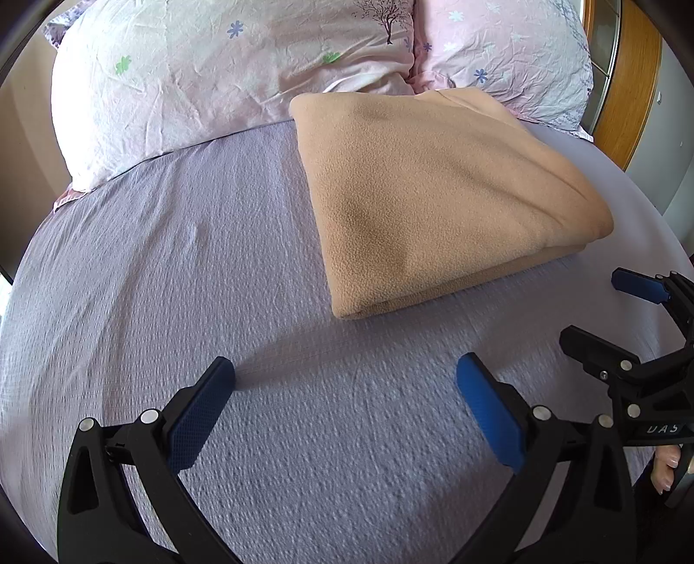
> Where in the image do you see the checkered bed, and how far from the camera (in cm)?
I can't spot any checkered bed.
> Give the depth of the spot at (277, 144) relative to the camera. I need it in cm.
23.6 cm
